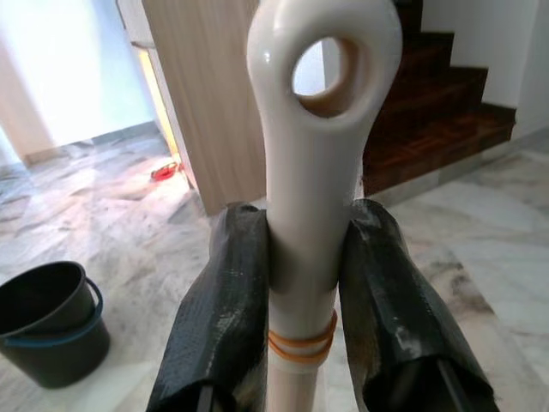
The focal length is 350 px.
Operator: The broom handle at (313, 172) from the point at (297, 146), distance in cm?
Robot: Roughly 0.6 centimeters.
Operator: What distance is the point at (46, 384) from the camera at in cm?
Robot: Roughly 91.8 centimeters.
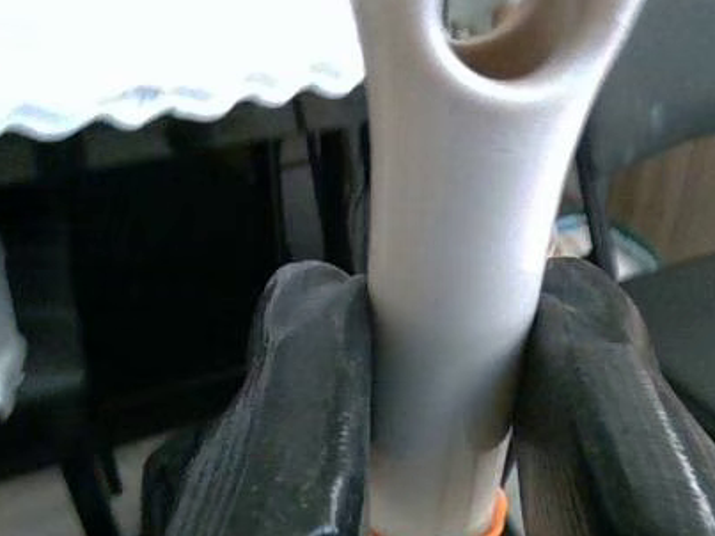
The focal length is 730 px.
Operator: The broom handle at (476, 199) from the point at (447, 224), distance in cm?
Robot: Roughly 0.4 centimeters.
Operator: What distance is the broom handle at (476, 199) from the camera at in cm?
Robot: Roughly 6.9 centimeters.
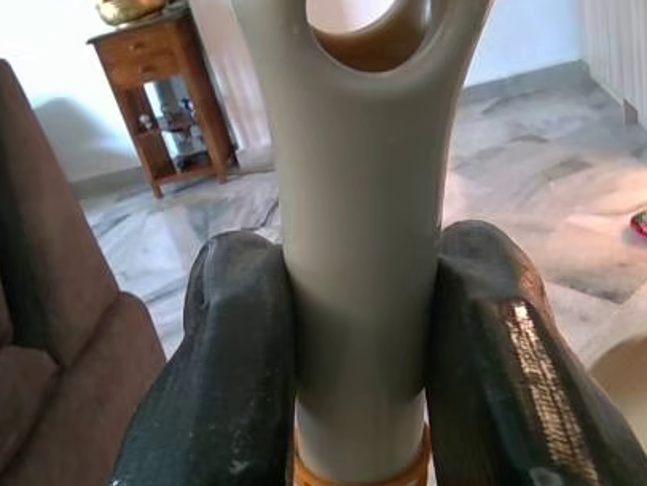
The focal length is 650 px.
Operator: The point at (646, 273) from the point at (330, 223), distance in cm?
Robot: Roughly 144.7 centimeters.
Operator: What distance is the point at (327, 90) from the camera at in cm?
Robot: Roughly 6.6 centimeters.
